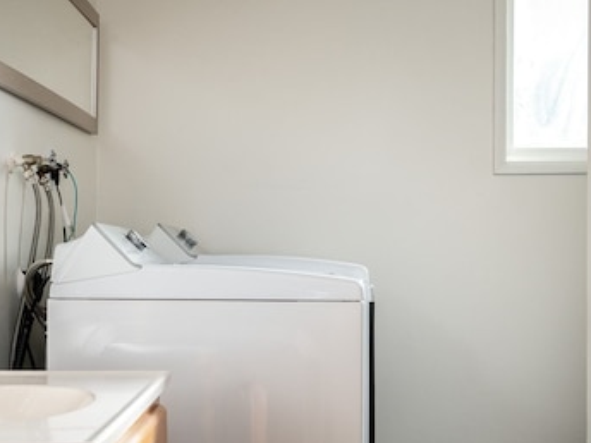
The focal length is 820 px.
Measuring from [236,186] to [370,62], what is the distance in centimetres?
69

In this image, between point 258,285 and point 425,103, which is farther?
point 425,103

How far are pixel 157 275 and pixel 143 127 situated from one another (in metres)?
1.20

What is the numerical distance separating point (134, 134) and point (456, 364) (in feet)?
4.91

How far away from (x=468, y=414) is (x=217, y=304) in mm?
1427

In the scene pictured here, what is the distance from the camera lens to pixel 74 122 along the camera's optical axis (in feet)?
9.17

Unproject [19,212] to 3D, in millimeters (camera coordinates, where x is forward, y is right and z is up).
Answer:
(2330, -777, 26)

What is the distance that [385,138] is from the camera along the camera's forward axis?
3.12m

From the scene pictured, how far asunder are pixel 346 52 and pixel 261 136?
447mm

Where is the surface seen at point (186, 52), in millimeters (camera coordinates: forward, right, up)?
(3150, -411, 636)

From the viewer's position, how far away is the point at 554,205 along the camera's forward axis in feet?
10.2

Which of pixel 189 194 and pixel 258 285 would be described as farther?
pixel 189 194

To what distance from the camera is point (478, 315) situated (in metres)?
3.10

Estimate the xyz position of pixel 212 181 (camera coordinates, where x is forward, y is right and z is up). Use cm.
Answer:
(313, -31, 15)

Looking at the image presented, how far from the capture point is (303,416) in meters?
2.08

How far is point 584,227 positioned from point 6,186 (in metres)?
2.06

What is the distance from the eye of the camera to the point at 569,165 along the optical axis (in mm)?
3102

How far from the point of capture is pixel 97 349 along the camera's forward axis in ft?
6.80

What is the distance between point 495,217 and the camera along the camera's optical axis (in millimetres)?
3106

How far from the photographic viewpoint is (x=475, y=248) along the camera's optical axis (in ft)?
10.2

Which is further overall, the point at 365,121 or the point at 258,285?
the point at 365,121
